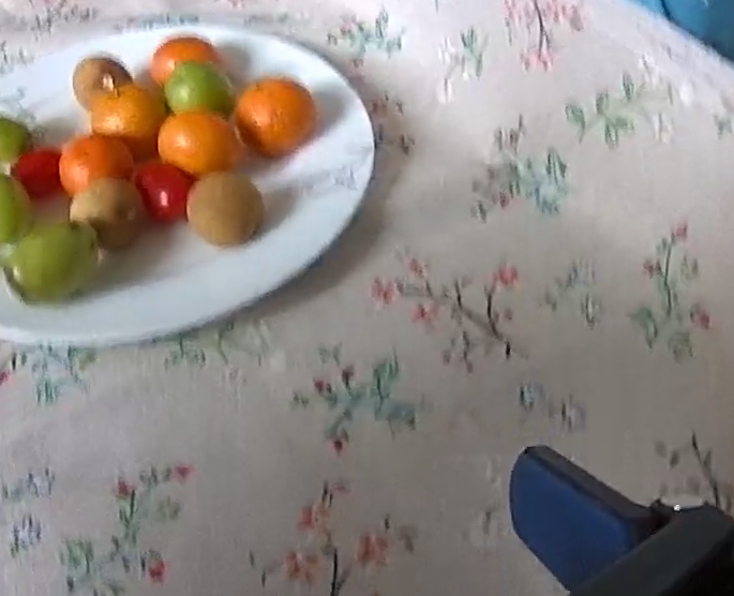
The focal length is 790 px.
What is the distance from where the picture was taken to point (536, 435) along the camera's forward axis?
0.806ft

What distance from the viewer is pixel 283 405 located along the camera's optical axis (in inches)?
10.00

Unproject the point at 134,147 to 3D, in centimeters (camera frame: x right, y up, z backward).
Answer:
(-9.5, 6.2, -31.6)

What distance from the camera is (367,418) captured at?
0.251 metres

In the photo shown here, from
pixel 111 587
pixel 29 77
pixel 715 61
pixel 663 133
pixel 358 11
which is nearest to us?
pixel 111 587

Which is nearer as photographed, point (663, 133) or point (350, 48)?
point (663, 133)

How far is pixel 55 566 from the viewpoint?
0.212 metres

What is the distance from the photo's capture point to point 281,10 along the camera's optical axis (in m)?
0.419

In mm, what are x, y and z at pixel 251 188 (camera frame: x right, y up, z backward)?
(-42, 40, -287)

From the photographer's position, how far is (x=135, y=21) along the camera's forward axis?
409 mm

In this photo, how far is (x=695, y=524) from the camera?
8.6cm

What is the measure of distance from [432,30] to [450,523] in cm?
24.0

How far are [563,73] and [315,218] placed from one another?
11.1 cm

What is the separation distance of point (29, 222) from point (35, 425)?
0.282ft

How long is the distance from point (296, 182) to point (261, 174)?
1.7cm

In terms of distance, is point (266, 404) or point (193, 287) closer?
point (266, 404)

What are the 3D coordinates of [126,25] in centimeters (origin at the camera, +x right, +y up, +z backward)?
(-12.8, 14.9, -40.3)

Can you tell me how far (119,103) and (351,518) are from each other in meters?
0.196

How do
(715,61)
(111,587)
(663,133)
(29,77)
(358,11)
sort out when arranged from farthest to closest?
(358,11), (29,77), (663,133), (715,61), (111,587)

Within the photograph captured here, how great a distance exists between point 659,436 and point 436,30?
0.219m

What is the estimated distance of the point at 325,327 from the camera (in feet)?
0.905

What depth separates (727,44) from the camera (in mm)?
287

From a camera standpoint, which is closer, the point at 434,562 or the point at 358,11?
the point at 434,562
